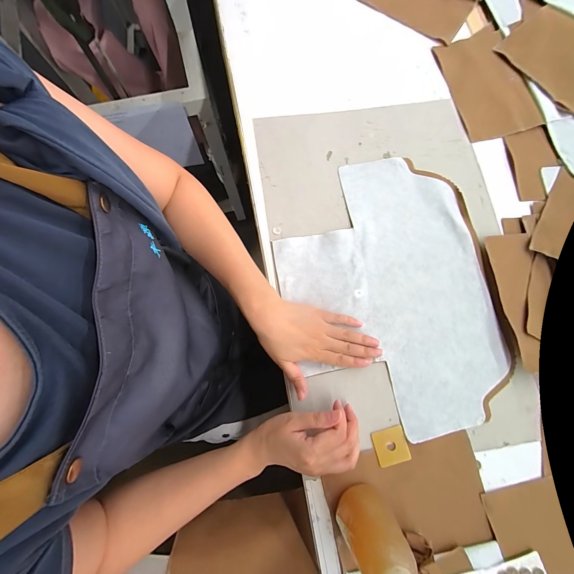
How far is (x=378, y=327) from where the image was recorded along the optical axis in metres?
0.39

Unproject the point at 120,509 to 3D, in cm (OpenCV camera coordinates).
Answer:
(-19.2, 25.7, 31.0)

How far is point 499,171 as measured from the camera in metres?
0.45

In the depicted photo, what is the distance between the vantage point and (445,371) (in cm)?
38.2

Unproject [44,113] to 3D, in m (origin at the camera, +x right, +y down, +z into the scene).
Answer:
(-0.158, -0.113, 0.175)

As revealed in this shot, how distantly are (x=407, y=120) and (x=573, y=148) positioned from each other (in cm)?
27.2

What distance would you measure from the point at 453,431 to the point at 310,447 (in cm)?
20.8

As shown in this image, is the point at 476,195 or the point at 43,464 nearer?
the point at 43,464

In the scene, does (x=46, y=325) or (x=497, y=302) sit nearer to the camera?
(x=46, y=325)

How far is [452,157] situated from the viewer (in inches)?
17.76

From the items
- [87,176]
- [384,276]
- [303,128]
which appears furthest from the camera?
[303,128]

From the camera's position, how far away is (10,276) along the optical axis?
0.530ft

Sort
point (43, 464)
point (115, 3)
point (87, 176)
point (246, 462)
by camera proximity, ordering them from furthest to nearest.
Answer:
point (115, 3), point (246, 462), point (87, 176), point (43, 464)

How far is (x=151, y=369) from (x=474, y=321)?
42.9 cm

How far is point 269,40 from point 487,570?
0.86 m

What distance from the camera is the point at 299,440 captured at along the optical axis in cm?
31.5

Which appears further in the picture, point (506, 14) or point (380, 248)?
point (506, 14)

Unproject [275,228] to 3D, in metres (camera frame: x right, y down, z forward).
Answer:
(-0.018, -0.090, 0.416)

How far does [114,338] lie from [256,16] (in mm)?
607

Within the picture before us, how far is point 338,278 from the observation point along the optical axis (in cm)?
40.6

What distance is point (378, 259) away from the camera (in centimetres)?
41.2

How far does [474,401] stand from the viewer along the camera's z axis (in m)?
0.37

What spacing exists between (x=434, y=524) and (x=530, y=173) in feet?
1.79
